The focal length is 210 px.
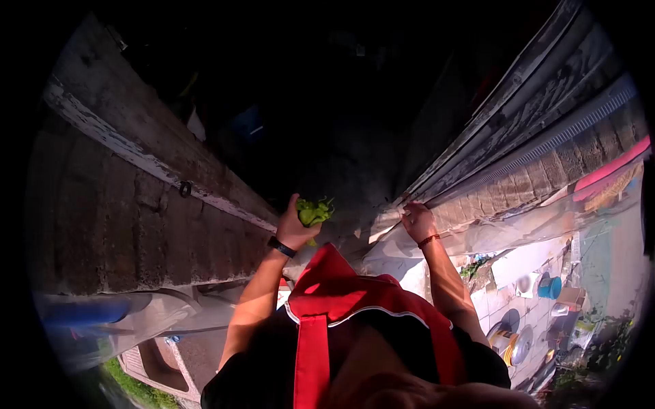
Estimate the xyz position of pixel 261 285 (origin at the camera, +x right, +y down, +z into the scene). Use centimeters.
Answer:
(-15.2, 15.3, 37.0)

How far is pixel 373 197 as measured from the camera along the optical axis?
4.557ft

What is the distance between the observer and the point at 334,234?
1.317 m

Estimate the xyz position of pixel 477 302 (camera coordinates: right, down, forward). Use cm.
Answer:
(117.0, 80.4, 134.1)

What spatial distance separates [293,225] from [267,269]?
10.6cm

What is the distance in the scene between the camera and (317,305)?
275mm

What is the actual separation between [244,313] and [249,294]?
0.043 metres

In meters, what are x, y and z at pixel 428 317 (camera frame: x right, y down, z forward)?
(0.121, 0.150, 0.237)

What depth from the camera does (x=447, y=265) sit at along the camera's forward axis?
0.425 metres

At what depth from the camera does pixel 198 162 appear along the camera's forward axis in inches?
10.94

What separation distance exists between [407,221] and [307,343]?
1.341 ft

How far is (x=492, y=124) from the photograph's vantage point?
17.14 inches

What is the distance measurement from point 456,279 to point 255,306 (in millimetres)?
427

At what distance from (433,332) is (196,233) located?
0.406 meters

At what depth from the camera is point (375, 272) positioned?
134.7 centimetres

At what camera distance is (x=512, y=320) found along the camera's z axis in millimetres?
1216

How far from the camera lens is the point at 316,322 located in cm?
23.6

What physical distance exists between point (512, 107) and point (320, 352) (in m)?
0.628
